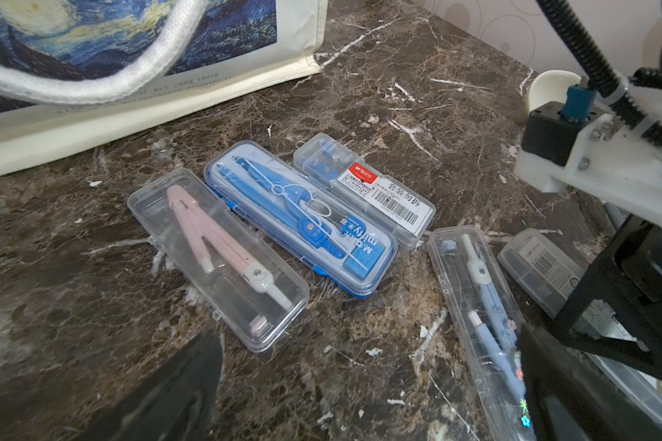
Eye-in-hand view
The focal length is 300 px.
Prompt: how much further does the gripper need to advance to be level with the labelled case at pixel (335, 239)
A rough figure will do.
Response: 11 centimetres

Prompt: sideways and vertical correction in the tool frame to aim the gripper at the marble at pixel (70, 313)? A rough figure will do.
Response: left: 17 centimetres and down: 5 centimetres

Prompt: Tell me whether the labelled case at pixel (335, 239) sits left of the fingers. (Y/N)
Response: Y

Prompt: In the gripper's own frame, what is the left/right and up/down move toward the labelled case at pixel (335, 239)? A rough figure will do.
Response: left: 2 centimetres and down: 4 centimetres

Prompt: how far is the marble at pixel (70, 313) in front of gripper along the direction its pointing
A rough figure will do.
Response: 6 centimetres

